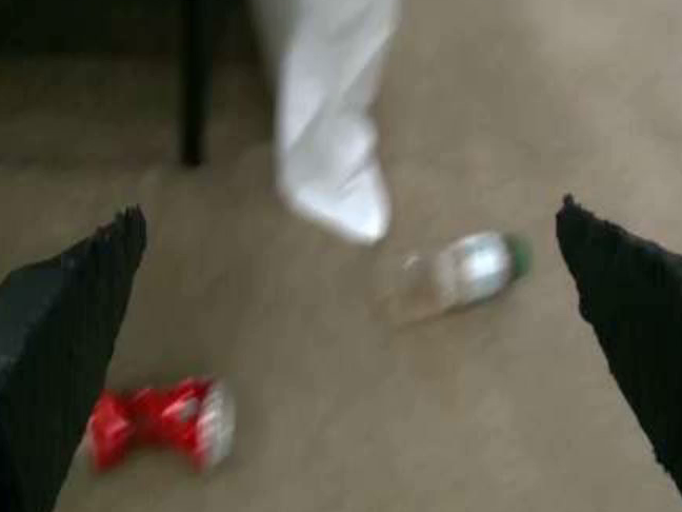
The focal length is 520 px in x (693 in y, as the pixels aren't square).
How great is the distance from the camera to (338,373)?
503mm

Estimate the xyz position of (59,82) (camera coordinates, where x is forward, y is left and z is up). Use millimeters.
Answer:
(554, 316, 147)

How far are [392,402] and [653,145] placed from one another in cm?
52.8

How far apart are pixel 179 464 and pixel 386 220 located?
0.293m

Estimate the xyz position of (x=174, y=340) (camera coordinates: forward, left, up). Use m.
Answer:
(0.477, 0.156, -0.059)

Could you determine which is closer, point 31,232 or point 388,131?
point 31,232

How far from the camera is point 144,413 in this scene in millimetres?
400

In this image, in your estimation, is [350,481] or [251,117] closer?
[350,481]

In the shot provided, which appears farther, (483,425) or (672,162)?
(672,162)

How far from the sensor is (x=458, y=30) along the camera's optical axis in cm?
75.8

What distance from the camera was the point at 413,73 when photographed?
2.280 feet

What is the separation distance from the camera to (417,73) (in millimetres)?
697

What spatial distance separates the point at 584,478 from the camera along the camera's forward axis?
0.516m

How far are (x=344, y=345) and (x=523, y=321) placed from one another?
205 millimetres

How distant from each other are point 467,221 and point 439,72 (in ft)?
0.616

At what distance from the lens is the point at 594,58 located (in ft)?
2.663

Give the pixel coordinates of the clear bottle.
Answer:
[453, 272]

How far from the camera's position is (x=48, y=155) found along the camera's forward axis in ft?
1.690
